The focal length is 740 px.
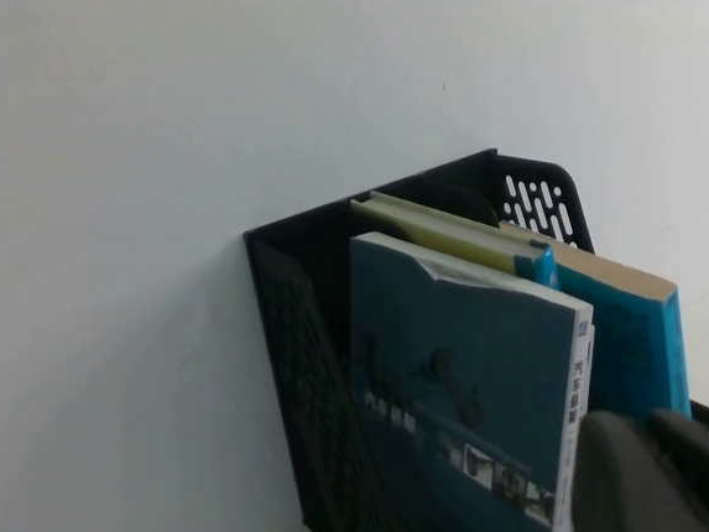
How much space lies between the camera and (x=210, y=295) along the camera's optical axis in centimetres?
53.8

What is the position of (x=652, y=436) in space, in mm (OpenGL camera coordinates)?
(39, -22, -100)

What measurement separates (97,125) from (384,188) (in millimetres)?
237

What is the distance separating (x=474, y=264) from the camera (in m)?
0.456

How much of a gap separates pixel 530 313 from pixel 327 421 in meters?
0.187

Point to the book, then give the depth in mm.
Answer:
[455,376], 465 mm

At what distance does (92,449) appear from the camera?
512mm

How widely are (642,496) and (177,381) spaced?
48.7 cm

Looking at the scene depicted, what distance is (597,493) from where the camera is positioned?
0.101 m

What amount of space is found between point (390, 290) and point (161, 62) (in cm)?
20.7

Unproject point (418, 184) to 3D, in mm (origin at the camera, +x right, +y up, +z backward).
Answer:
(54, 68, -623)

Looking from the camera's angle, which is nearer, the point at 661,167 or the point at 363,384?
the point at 363,384

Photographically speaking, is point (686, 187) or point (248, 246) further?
point (686, 187)

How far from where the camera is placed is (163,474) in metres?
0.552

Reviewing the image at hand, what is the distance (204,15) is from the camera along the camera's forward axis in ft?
1.592

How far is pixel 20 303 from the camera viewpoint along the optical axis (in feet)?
1.500

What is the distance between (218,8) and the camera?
1.607 ft

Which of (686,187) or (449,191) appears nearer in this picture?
(449,191)
